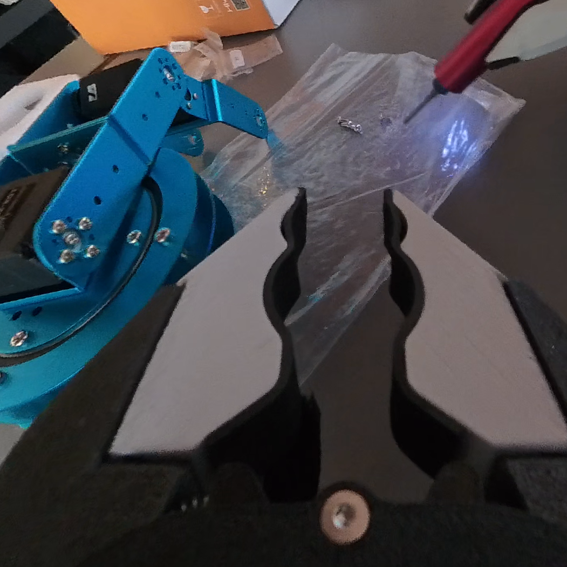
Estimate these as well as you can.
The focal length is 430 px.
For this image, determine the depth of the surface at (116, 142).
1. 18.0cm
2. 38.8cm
1.
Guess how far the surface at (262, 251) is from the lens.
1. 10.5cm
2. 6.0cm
1.
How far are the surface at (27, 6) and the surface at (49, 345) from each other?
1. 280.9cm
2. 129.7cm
2.
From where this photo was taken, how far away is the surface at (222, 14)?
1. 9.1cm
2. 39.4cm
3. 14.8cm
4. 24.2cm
2.
